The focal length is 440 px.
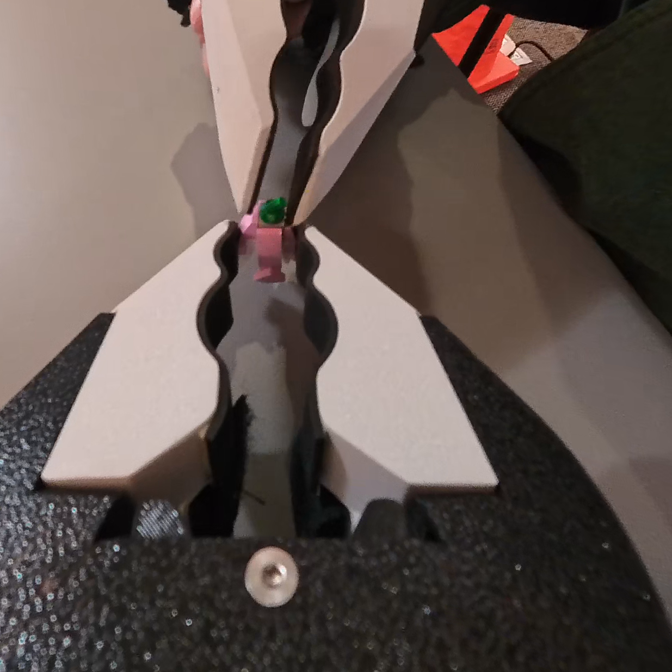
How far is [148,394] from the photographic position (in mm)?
74

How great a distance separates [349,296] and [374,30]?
0.084m

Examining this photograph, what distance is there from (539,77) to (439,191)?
7.1cm

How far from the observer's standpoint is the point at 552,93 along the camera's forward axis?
0.646ft

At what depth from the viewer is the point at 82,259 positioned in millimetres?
150

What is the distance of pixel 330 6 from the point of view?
139 mm

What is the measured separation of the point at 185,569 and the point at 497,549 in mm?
39

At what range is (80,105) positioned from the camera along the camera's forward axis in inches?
6.68

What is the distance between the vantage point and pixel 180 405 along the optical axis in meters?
0.073

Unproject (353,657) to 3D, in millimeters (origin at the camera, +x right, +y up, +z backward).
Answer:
(1, -31, -50)

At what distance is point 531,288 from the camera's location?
0.645 feet

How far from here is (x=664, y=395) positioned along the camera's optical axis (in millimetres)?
194

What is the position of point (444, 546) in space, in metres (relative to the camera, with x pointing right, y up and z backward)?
(0.012, -0.024, -0.060)

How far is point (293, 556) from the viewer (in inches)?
2.20

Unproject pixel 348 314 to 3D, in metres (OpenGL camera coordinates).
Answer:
(0.002, 0.006, -0.097)
